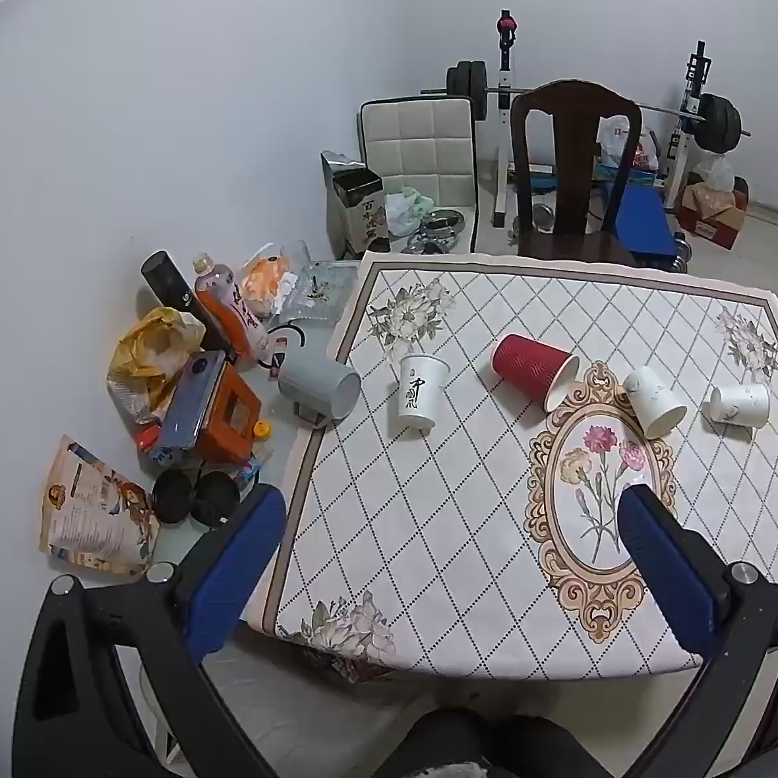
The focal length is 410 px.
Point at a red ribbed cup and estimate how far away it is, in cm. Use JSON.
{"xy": [533, 378], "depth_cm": 54.4}
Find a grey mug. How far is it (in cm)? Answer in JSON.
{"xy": [321, 386], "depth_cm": 55.0}
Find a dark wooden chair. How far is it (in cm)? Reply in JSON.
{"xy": [568, 172], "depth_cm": 117.6}
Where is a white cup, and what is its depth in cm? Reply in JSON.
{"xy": [654, 401], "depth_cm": 51.2}
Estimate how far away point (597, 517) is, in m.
0.488
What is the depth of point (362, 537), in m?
0.497
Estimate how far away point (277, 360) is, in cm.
67.8
